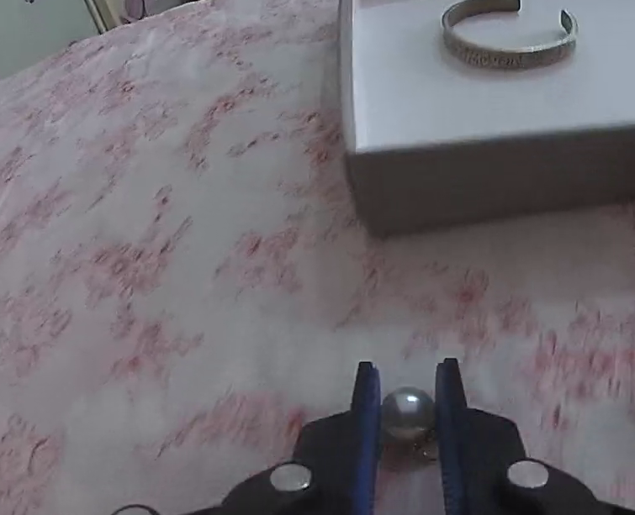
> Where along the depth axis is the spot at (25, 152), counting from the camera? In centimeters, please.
27.6 cm.
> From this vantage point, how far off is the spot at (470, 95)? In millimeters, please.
197 mm.
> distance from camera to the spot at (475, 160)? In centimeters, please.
13.4 cm.
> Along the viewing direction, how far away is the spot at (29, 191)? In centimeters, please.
24.3 cm.
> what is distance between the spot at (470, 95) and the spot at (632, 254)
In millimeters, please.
97 mm.
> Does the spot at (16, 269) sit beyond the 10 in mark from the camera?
No.
